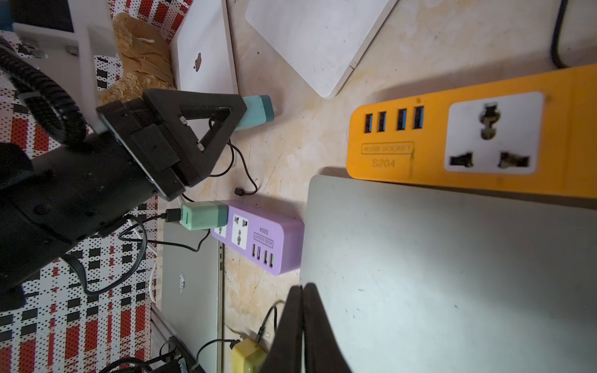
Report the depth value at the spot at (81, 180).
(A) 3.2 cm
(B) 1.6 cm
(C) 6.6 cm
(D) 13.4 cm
(D) 13.4 cm
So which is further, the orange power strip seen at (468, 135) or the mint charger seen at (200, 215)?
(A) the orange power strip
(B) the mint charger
(B) the mint charger
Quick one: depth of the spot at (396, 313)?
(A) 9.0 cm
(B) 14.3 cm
(B) 14.3 cm
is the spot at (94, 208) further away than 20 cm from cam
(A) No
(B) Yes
(A) No
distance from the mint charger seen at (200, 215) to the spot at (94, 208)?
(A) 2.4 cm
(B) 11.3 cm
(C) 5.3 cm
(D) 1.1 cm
(B) 11.3 cm
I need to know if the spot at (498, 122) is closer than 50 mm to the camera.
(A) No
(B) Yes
(A) No
